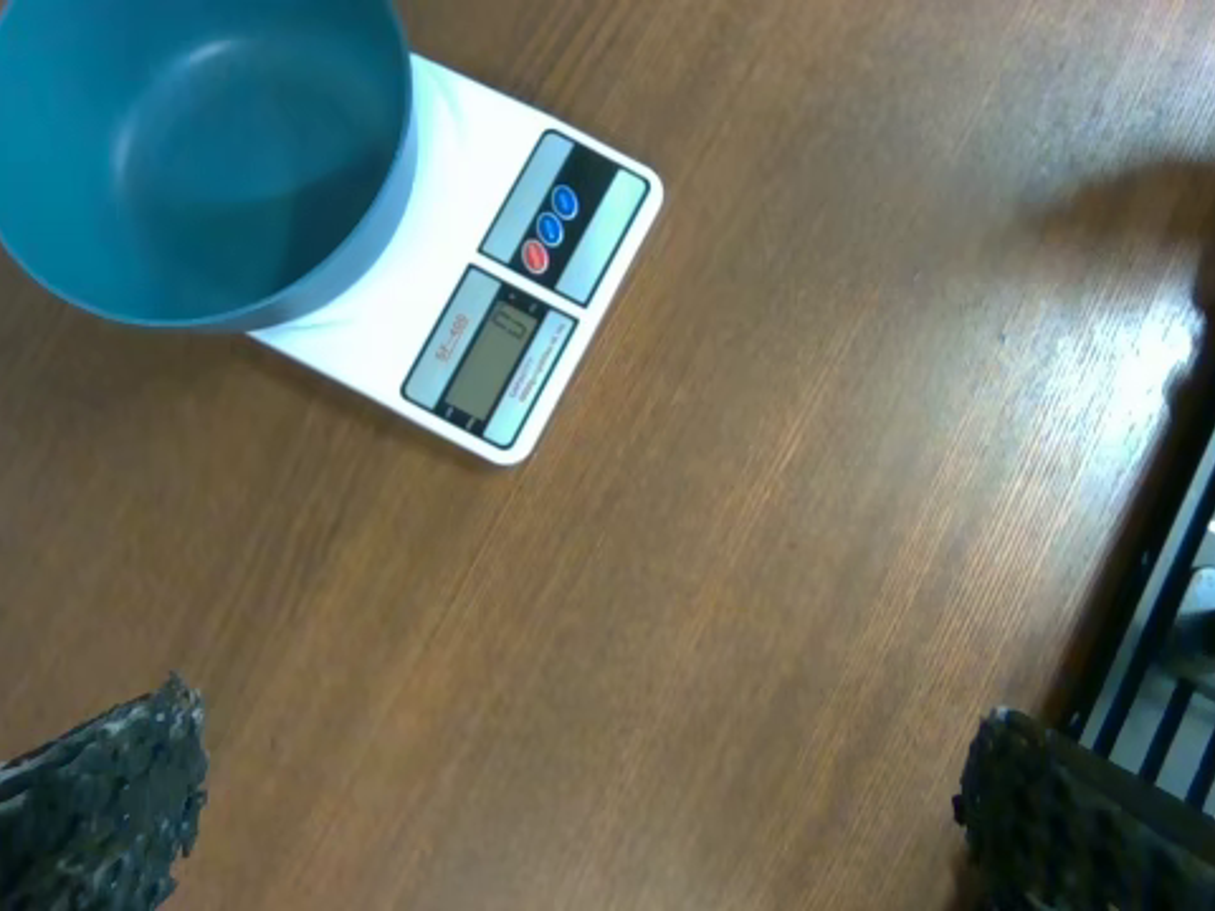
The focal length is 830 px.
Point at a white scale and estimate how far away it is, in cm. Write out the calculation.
Location: (451, 337)
Edges: (386, 405), (540, 115)
Size in pixels = √((540 − 386)² + (405 − 115)²) = 328 px
Real size ≈ 15.1 cm
Distance = focal length × real size ÷ size in pixels = 830 × 15.1 ÷ 328 = 38.2 cm
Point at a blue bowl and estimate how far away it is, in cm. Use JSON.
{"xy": [193, 125], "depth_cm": 36.3}
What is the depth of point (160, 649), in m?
0.373
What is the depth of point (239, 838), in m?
0.359
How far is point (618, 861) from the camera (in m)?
0.352
